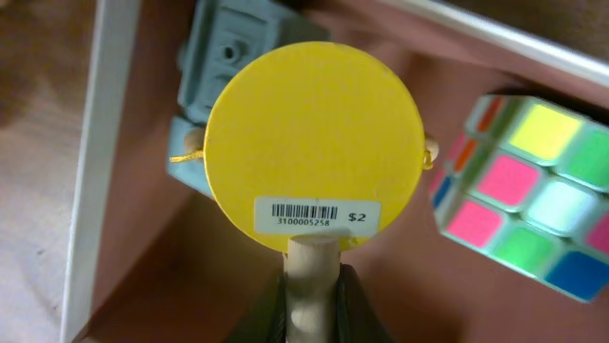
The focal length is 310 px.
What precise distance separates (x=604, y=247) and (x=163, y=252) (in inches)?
8.69

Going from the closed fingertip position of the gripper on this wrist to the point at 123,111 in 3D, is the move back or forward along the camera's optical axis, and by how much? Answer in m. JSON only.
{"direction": "forward", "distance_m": 0.024}

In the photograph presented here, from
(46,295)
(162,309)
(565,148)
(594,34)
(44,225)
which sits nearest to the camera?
(565,148)

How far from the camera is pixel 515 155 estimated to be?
0.342 feet

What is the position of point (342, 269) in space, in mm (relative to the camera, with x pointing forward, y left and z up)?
(88, -11, -28)

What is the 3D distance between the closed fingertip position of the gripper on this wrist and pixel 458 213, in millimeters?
65

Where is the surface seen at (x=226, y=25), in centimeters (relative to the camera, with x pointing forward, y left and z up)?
(10.9, 2.6, 5.1)

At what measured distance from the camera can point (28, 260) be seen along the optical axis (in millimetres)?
286

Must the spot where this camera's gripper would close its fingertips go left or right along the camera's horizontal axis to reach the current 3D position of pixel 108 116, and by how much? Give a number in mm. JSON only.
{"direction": "left", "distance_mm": 73}

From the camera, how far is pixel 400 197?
7.2 centimetres

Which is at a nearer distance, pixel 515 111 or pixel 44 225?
pixel 515 111

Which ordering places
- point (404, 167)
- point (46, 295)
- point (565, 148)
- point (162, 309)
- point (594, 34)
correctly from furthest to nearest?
1. point (46, 295)
2. point (162, 309)
3. point (594, 34)
4. point (565, 148)
5. point (404, 167)

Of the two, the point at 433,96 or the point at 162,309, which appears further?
the point at 162,309

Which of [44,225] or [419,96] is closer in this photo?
[419,96]

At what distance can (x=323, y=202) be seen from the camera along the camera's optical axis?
0.07 m

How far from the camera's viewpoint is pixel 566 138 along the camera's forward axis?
0.324ft

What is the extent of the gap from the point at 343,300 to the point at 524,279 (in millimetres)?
150

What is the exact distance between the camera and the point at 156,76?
0.13m

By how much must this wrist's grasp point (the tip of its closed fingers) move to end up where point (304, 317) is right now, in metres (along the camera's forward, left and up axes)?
(-0.020, -0.001, -0.001)

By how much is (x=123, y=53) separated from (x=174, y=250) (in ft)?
0.49

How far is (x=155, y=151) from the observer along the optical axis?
14.9 centimetres

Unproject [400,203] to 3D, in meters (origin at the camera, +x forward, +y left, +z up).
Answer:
(0.073, -0.023, -0.008)

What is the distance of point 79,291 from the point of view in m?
0.14

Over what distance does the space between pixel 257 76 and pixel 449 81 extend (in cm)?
12.3

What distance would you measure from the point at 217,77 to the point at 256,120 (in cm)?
5.4

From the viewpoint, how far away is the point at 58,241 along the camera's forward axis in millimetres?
268

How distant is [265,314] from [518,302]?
0.17m
